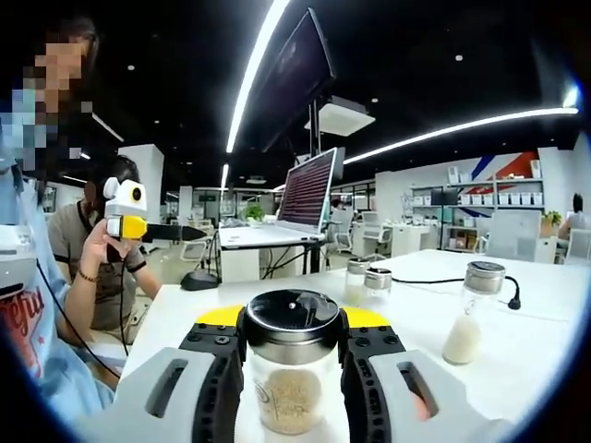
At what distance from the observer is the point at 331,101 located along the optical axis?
8.065 ft

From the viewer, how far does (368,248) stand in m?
3.706

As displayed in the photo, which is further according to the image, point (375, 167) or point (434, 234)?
point (375, 167)

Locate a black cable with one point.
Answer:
[434, 280]

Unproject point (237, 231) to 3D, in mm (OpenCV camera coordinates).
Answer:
(-184, 33, 620)

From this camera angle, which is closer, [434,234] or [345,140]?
[434,234]

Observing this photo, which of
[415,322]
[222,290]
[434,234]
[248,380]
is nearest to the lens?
[248,380]

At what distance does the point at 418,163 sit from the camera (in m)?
4.259

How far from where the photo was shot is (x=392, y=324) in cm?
26.0

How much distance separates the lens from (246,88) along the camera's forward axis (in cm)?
200.2

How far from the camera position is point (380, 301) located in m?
0.263

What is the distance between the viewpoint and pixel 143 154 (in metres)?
3.100

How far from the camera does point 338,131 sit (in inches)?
132.92

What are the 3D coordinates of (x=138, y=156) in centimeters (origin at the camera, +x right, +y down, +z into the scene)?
(-336.2, -139.5, 302.6)

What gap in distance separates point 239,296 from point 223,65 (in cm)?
257.9

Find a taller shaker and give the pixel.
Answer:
(469, 314)

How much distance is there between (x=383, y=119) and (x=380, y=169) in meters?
2.218

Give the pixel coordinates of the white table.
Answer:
[545, 305]

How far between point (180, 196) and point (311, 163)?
4830mm

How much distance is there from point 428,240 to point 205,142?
5.288 meters

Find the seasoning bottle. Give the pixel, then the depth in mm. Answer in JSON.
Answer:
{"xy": [291, 374], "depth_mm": 80}
